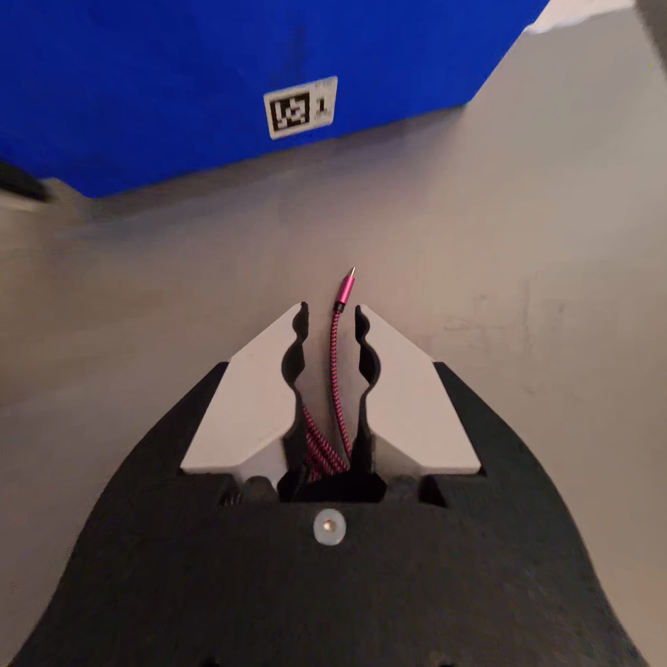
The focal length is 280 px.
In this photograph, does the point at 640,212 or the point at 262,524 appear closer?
the point at 262,524

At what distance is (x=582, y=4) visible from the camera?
0.23 m

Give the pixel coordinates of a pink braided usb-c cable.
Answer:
[335, 361]

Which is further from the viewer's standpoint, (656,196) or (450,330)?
(656,196)

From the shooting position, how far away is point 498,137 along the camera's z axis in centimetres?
20.3

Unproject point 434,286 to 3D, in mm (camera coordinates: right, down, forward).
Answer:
(67, -31, 185)

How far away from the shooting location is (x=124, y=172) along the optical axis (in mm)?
155

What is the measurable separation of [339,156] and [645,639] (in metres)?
0.36

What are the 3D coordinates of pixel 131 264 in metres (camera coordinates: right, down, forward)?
(-0.121, -0.041, 0.168)

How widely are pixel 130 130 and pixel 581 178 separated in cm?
28.8

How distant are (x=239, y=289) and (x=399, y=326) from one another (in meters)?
0.10

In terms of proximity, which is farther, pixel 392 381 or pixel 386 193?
pixel 386 193

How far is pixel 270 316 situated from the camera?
6.80 inches

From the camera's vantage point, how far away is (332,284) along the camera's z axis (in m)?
0.18

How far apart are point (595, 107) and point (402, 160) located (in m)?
0.16

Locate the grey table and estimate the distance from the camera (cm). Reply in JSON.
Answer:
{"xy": [505, 288], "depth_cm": 19.0}

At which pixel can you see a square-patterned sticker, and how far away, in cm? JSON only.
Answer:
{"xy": [301, 107], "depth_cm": 15.2}

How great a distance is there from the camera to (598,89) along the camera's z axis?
21.6 cm

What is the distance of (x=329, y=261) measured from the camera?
18.1 centimetres

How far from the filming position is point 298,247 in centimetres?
18.0

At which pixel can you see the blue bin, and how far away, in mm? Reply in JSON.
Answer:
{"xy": [180, 90], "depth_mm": 118}
